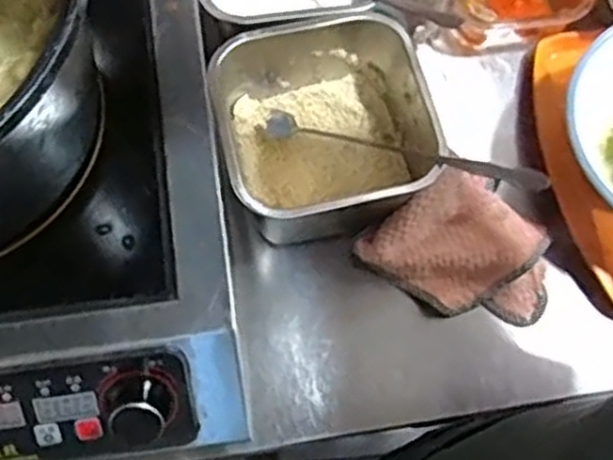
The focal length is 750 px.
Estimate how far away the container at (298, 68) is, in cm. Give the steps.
Opposite edges: (220, 151), (435, 105)
Physical span ~ 17.1 cm
Span in the image = sqrt((435 - 220)**2 + (151 - 105)**2) = 220 px
Distance = focal length * physical span / span in the image = 750 * 17.1 / 220 = 58.3 cm
